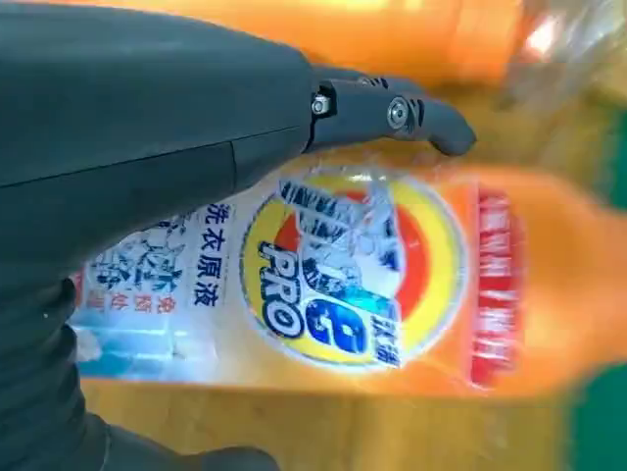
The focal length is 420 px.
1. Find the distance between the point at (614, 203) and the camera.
7.2 in
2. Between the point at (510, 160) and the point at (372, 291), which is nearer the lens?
the point at (372, 291)
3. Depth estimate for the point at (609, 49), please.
7.7 in
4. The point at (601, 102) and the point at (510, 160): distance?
2.3 in
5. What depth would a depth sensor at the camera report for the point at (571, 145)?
7.7 in
